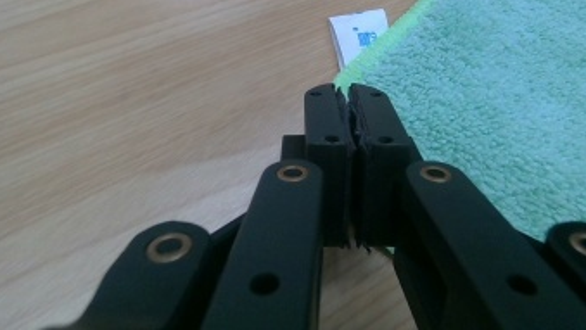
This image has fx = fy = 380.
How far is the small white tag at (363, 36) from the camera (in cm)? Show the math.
Physical span: about 1.6 cm
Opposite edges: (334, 43), (381, 33)
Span in pixels = sqrt((381 - 334)^2 + (43 - 33)^2) = 48 px
Distance from the camera = focal length * physical span / span in pixels = 380 * 1.6 / 48 = 12.7 cm
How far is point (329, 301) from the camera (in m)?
0.093
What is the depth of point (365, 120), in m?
0.086
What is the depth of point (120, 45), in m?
0.119
